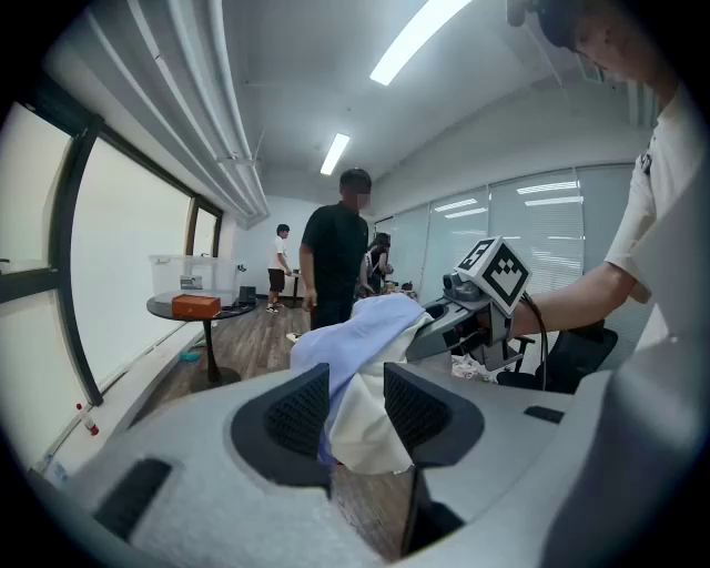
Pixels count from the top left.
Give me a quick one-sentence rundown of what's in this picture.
A fisheye gripper-camera view of a room with wood-look flooring, where the jaws are at a lavender and off-white cloth, a person at the right holds another gripper with a marker cube, and other people stand in the background.
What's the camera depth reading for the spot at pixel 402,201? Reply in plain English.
Its depth is about 3.31 m.
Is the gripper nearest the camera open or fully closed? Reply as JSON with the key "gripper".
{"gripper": "open"}
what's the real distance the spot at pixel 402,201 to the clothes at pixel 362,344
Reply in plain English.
approx 3.78 m
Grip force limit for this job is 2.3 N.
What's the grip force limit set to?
2.3 N
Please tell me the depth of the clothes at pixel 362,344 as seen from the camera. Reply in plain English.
It's roughly 0.15 m from the lens.
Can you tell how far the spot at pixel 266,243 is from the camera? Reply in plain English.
Maybe 3.64 m.
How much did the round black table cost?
Can't tell from the photo.
